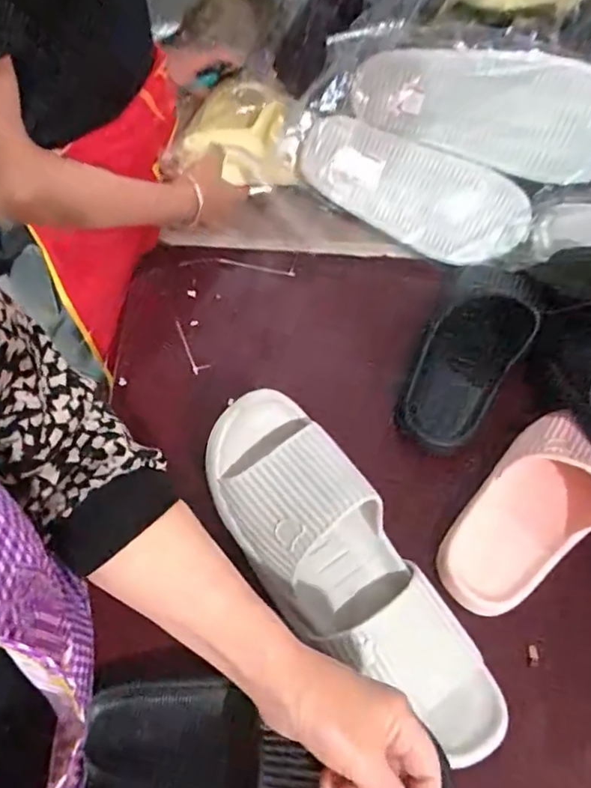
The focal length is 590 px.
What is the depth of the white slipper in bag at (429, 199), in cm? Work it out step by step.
Edge pixels: (298, 152), (526, 237)
Physical size ≈ 29.0 cm
Apparent size = sqrt((526 - 298)^2 + (237 - 152)^2) = 243 px
Depth = focal length * physical size / apparent size = 590 * 29.0 / 243 = 70.4 cm
